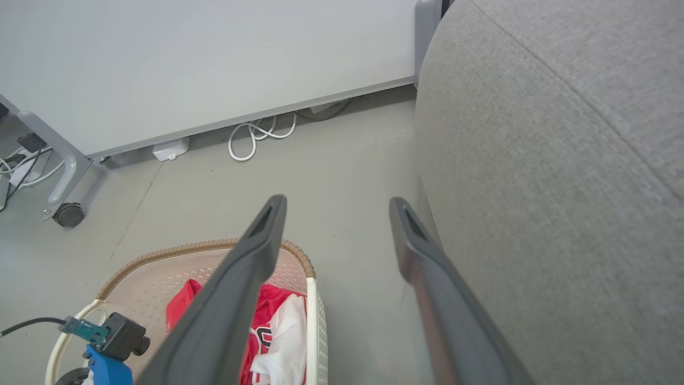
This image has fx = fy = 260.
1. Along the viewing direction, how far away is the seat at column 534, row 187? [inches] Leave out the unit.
5.5
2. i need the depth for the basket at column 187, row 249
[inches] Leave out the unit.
13.2
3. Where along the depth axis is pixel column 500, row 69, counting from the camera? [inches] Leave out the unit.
6.9
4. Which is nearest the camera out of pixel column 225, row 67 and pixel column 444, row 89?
pixel column 444, row 89
